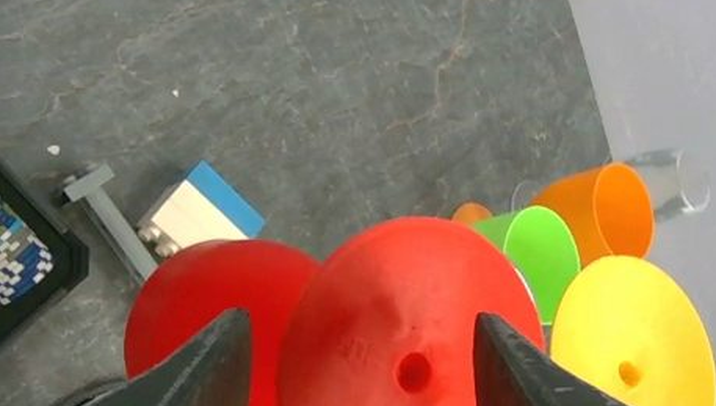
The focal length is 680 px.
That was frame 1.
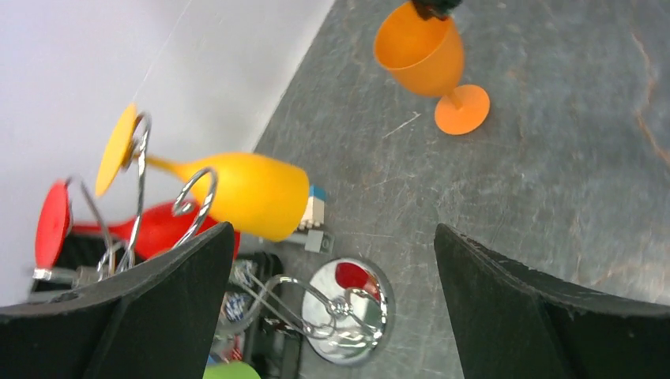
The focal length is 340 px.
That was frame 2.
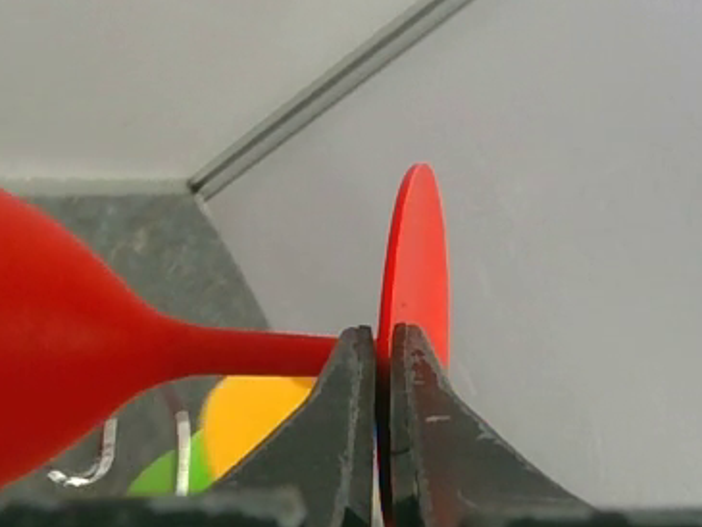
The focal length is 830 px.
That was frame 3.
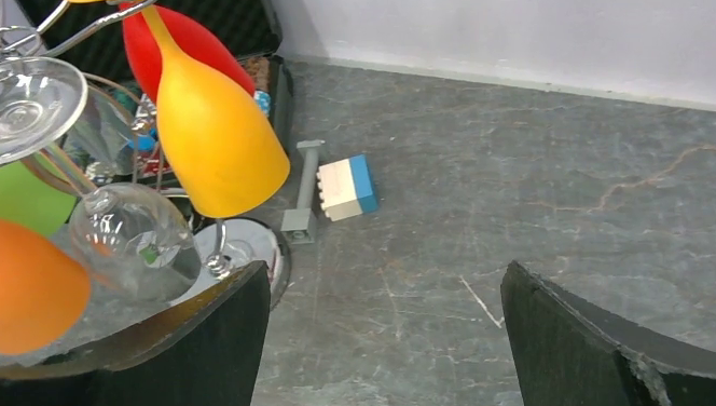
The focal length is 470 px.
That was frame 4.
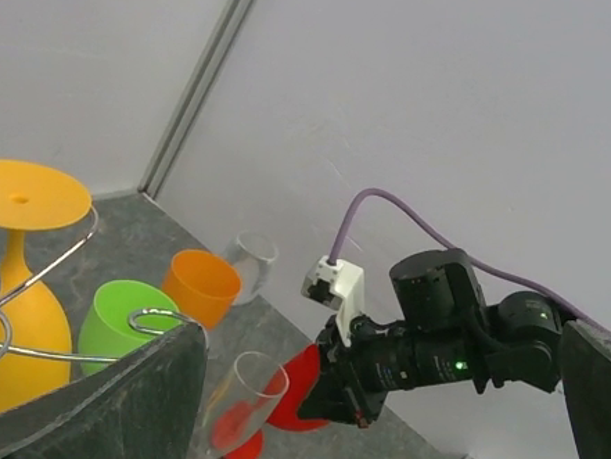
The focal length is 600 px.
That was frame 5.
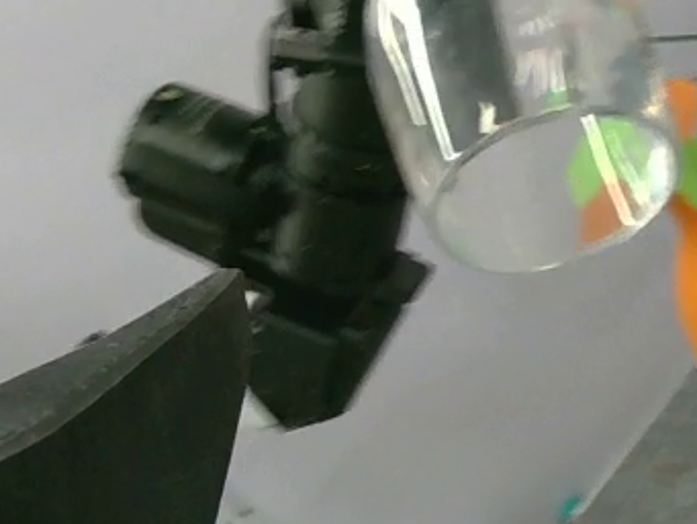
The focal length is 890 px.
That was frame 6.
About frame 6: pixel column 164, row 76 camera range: 85.7 centimeters.
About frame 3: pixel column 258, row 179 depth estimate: 102.2 centimeters.
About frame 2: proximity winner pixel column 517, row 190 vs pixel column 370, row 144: Pixel column 517, row 190.
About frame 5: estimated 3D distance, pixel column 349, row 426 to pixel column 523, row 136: 48.3 centimeters.
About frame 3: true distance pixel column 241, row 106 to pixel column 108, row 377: 79.9 centimeters.
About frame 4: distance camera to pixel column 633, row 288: 43.5 centimeters.
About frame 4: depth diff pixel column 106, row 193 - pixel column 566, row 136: -24.3 centimeters.
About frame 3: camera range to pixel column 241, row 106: 92.2 centimeters.
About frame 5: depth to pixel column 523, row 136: 80.7 centimeters.
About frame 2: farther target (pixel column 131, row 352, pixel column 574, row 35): Pixel column 574, row 35.
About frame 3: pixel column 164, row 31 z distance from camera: 70.1 centimeters.
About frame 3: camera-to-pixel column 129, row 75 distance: 73.7 centimeters.
